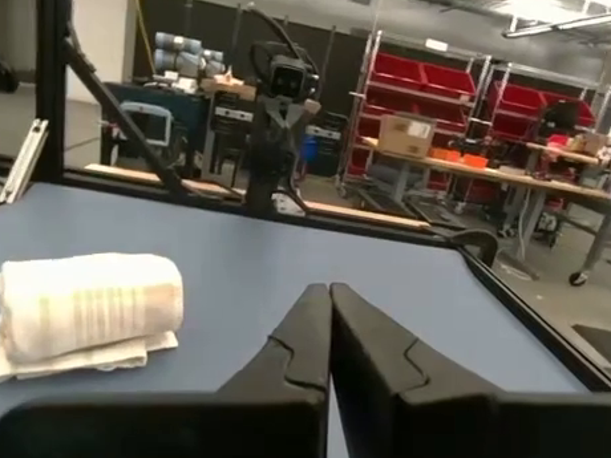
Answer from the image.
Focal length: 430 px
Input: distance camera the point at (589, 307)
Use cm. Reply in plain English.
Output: In this image, the depth of the point at (589, 307) is roughly 301.4 centimetres.
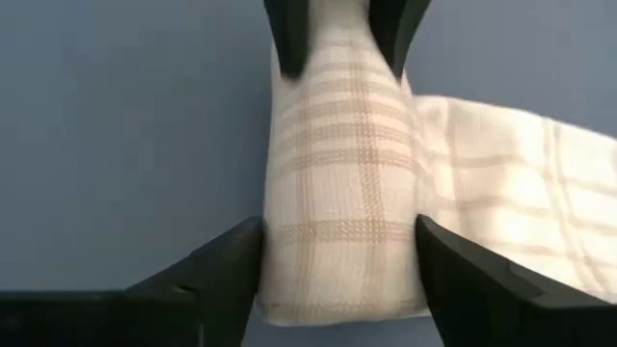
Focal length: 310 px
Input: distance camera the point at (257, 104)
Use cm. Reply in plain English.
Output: In this image, the depth of the point at (257, 104) is roughly 14.6 centimetres.
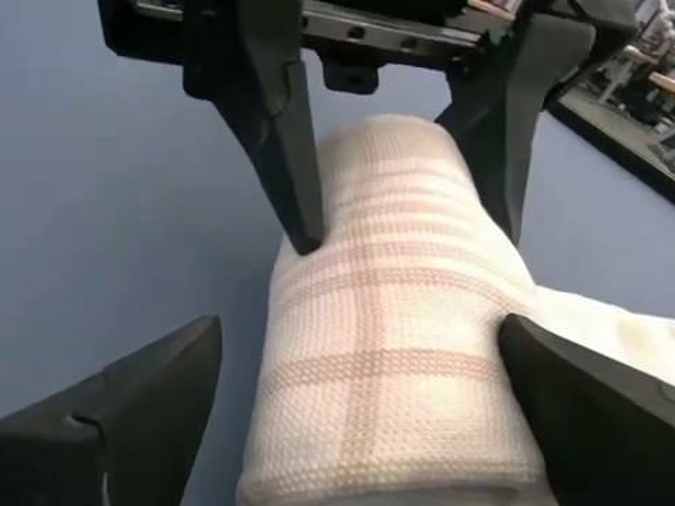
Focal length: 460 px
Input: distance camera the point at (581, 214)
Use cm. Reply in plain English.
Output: In this image, the depth of the point at (581, 214) is roughly 30.2 centimetres.
